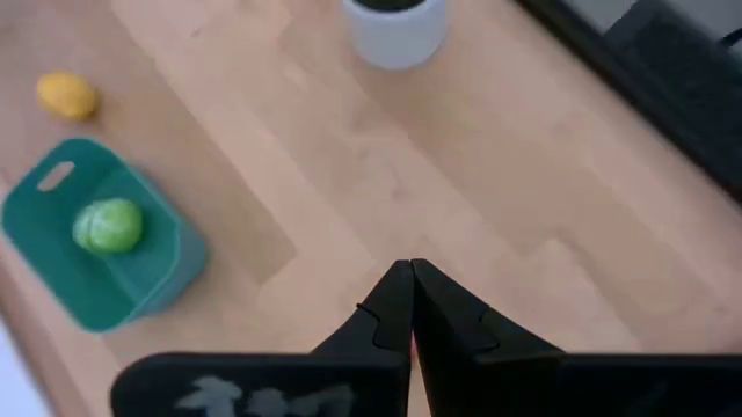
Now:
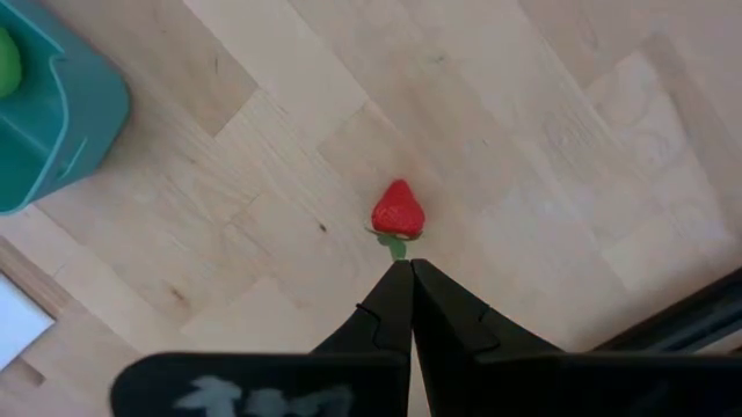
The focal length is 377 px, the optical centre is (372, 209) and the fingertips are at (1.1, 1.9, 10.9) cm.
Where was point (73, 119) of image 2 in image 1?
[177, 266]
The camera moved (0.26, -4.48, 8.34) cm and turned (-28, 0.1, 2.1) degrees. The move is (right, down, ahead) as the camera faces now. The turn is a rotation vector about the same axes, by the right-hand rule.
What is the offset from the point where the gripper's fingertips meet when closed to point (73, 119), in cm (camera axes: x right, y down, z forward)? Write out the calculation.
In image 1: (177, 266)
Lens distortion: small
Without the rotation = (177, 266) rotated by (28, -0.1, -2.1) degrees = (166, 84)
Shift in x = 166 - 73 = 93 px
Pixels from centre = 166 - 372 = -206 px
Depth = (focal length * move right - pixels from centre * move ahead) / shift = (377 * 0.26 - (-206) * 8.34) / 93 = (98.02 - (-1718.04)) / 93 = 1816.06 / 93 = 19.5 cm
Right of the camera: about -15.7 cm
Down from the camera: about -4.8 cm
From the fingertips = (right, down, depth) - fingertips = (-15.7, -4.8, 19.5) - (1.1, 1.9, 10.9) = (-16.8, -6.7, 8.6) cm
Between the fingers? no
